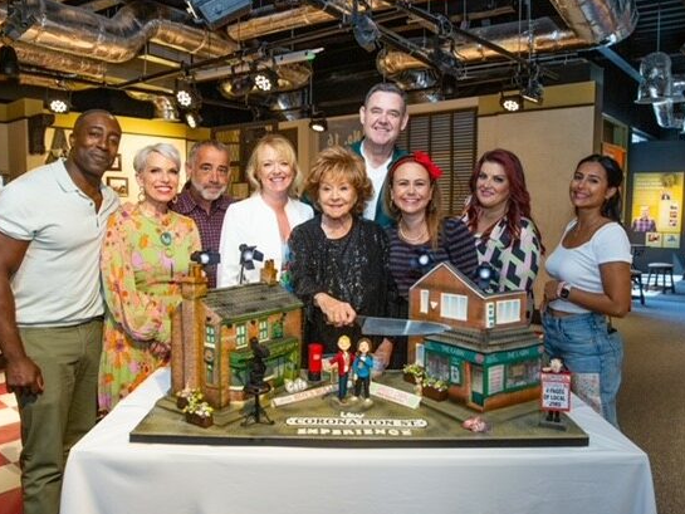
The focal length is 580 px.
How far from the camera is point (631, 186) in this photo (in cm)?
1322

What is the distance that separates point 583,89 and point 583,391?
225 inches

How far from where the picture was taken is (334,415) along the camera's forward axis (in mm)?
1500

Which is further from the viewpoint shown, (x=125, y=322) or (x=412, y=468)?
(x=125, y=322)

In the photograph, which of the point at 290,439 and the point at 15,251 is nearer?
the point at 290,439

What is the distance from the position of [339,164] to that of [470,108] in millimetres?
6463

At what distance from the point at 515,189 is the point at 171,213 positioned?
134 cm

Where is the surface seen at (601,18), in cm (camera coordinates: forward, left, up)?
(488, -220, 203)

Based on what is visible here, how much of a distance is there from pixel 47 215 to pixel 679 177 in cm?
1399

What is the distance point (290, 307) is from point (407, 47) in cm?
480

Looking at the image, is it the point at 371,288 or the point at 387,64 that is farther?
the point at 387,64

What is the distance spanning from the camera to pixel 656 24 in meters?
7.56

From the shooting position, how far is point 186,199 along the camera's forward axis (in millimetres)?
2890

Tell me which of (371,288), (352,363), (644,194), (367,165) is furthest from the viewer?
(644,194)

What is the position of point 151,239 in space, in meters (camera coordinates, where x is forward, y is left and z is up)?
(2.13, 0.70, 0.06)

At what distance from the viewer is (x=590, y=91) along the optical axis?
22.6 feet

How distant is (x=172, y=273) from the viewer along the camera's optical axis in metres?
2.15

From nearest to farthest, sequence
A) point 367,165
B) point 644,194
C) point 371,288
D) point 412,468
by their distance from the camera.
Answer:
point 412,468 < point 371,288 < point 367,165 < point 644,194

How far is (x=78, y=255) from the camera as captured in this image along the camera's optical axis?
205cm

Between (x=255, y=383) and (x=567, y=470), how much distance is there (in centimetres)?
77

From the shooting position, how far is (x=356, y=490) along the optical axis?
1.32 metres

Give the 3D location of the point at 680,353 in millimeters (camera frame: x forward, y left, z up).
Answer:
(6028, -3562, -1020)

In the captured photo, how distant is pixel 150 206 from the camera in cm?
221
